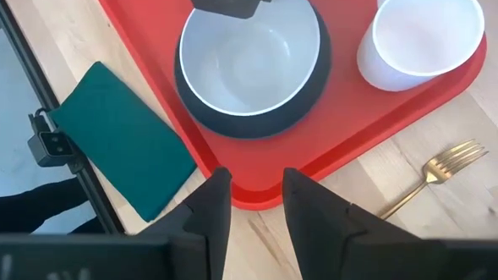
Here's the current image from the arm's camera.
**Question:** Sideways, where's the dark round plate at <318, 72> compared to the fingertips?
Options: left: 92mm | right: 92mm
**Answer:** right: 92mm

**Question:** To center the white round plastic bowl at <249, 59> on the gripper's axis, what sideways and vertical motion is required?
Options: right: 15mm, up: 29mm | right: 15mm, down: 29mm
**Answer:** right: 15mm, up: 29mm

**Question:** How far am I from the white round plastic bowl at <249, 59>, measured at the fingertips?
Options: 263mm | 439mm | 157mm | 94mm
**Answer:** 263mm

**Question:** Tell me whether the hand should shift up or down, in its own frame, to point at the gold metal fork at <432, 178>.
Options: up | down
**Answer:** down

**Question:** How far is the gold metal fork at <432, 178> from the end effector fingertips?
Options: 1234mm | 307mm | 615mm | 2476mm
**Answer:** 307mm

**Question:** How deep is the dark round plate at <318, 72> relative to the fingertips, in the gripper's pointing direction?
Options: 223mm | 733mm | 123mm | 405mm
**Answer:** 223mm

